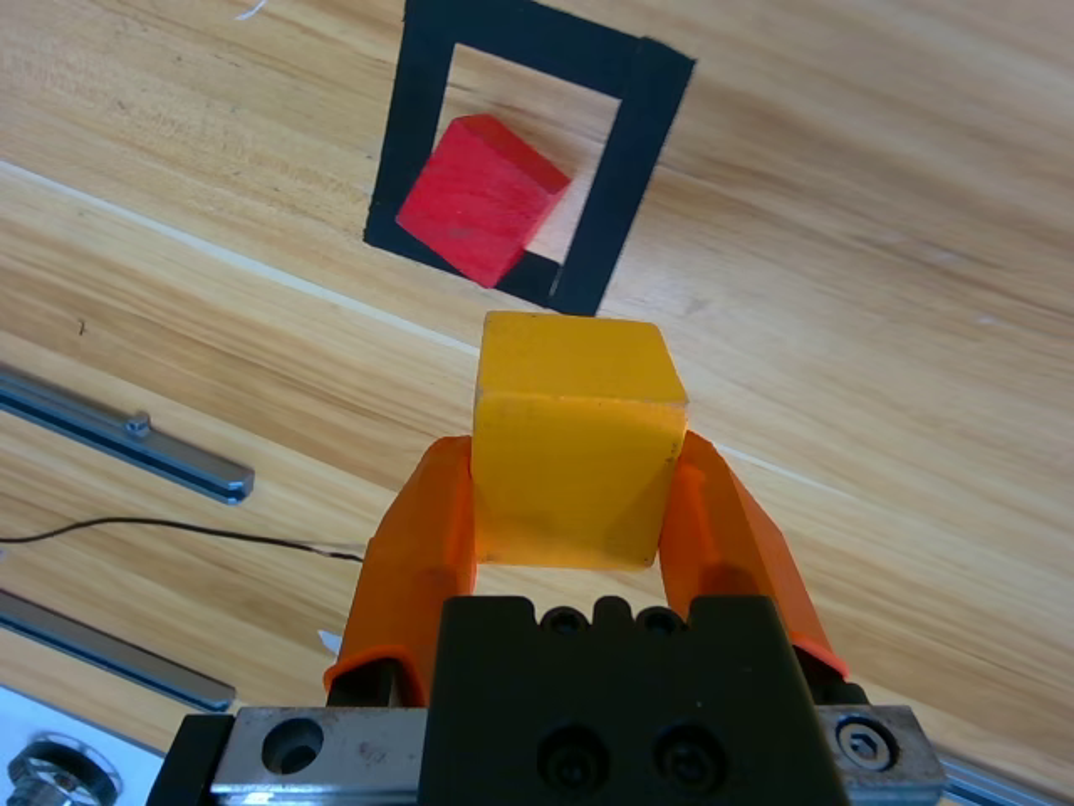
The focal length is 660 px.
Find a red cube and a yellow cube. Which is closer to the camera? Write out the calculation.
Red cube: at (489, 197), depth ≈ 21.3 cm
Yellow cube: at (571, 440), depth ≈ 12.2 cm
Depths: 12.2 < 21.3
Closer: yellow cube
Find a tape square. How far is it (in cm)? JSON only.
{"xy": [631, 165], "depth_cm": 23.7}
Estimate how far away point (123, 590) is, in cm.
41.8
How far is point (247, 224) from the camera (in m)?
0.282
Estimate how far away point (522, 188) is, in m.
0.210
